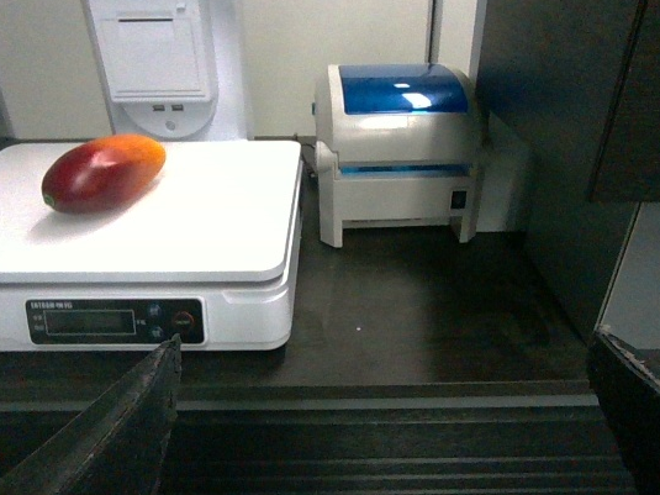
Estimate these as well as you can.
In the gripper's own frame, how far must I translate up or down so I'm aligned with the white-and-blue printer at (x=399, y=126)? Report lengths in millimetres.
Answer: down: 77 millimetres
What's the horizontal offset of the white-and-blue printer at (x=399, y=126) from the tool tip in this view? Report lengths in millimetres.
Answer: right: 52 millimetres
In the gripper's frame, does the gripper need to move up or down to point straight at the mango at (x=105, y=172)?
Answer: down
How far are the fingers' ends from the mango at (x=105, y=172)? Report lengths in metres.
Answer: 0.372 metres
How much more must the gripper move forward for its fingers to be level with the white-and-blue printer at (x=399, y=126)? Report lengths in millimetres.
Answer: 404 millimetres
